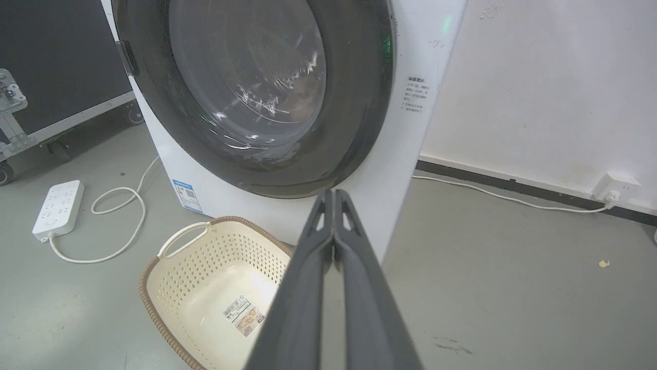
(1) Pixel (55,115) — depth? (Unit: cm)
Solution: It's roughly 86.8cm from the lens.
(2) Which is closest to the camera between pixel (372,42) and pixel (137,56)?
Solution: Pixel (372,42) sits closer.
(3) Depth reading at pixel (510,298)? (Unit: cm)
Solution: It's about 61.8cm away.
(4) distance camera pixel (391,128)
(Unit: cm)
Solution: Its depth is about 38.3cm.
